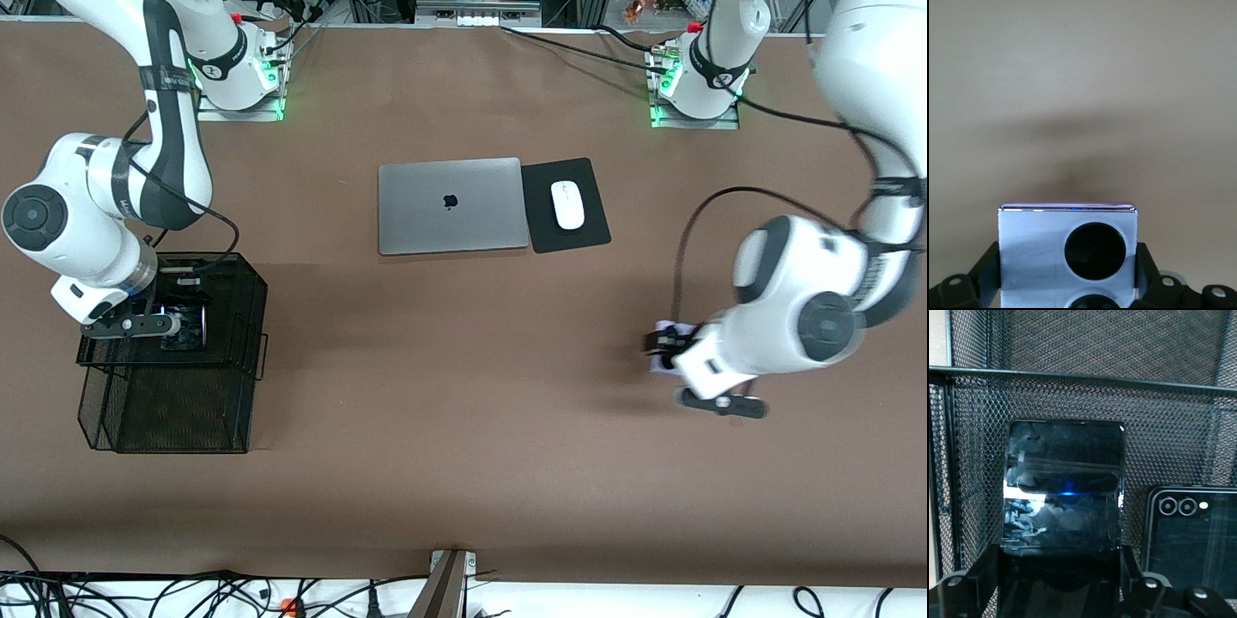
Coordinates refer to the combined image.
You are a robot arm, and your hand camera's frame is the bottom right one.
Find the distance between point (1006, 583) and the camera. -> 139 millimeters
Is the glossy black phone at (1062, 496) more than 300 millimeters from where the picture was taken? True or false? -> False
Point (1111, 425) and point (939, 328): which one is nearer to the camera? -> Point (1111, 425)
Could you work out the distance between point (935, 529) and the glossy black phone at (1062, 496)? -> 83 millimeters
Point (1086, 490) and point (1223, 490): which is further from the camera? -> Point (1223, 490)
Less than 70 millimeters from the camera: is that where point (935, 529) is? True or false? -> False
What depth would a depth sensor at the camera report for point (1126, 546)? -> 146 millimeters
